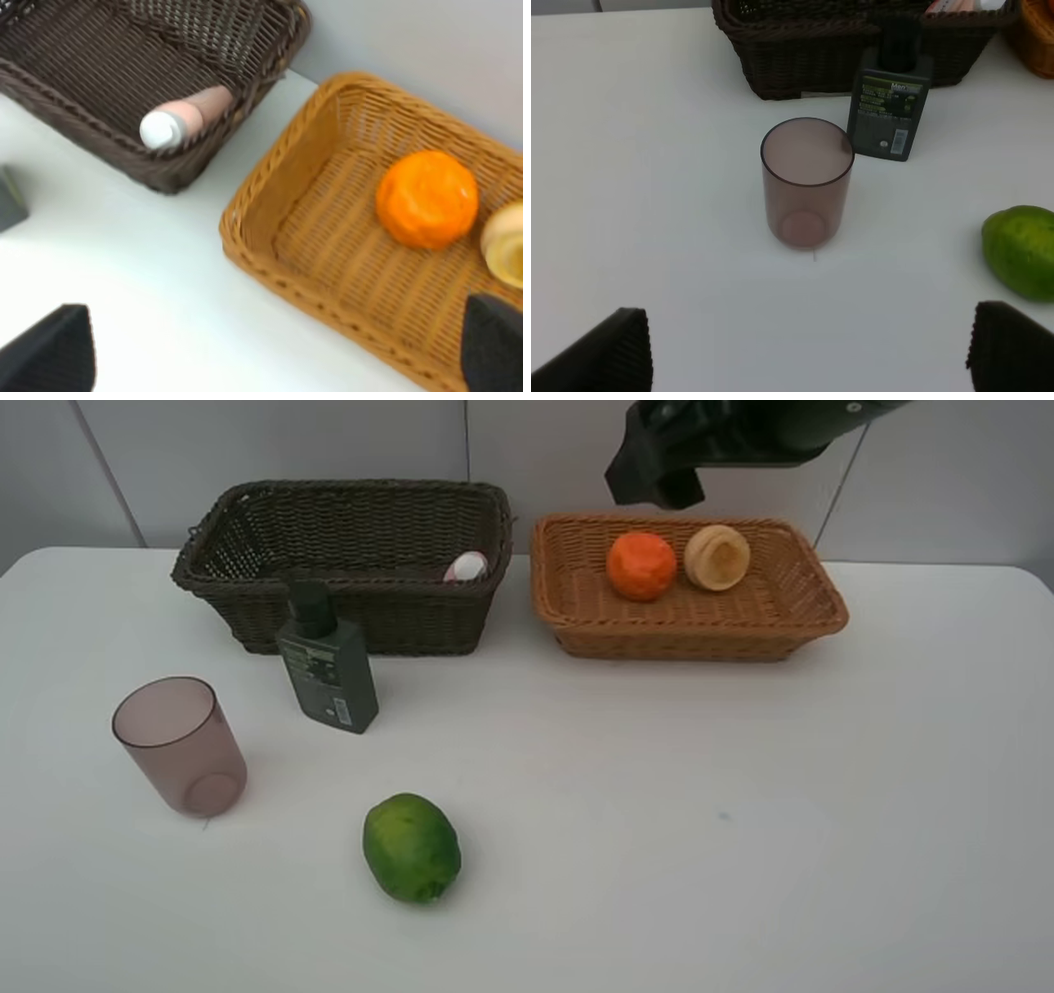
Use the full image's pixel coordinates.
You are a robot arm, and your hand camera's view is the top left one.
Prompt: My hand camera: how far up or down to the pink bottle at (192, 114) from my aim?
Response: 0.1 centimetres up

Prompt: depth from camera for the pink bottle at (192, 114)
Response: around 32.6 centimetres

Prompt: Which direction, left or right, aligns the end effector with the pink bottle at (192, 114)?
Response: left

